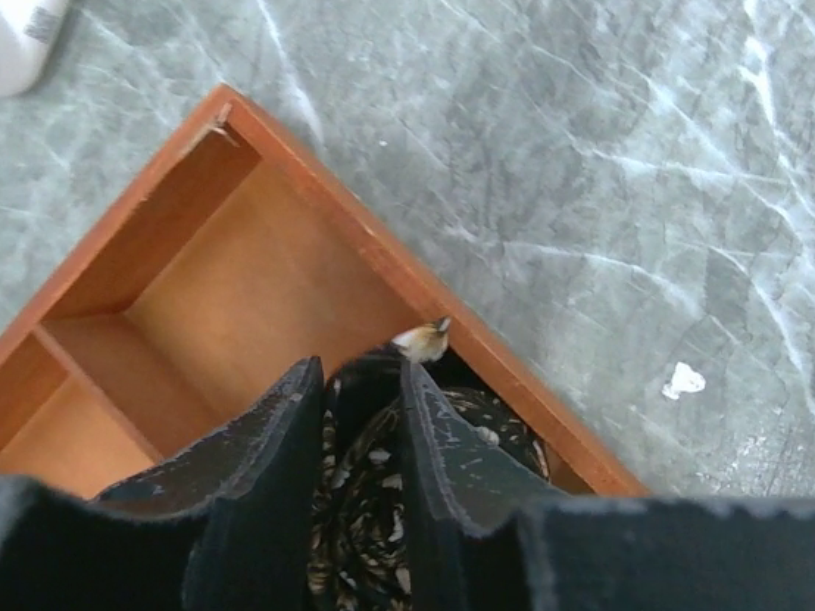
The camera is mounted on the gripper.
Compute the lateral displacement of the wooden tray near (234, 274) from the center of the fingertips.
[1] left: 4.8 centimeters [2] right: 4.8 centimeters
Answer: [1]
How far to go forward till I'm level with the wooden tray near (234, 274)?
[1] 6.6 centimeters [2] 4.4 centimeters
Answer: [1]
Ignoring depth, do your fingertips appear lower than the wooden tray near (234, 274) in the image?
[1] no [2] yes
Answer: [2]
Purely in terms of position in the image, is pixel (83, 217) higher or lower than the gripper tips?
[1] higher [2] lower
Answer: [1]
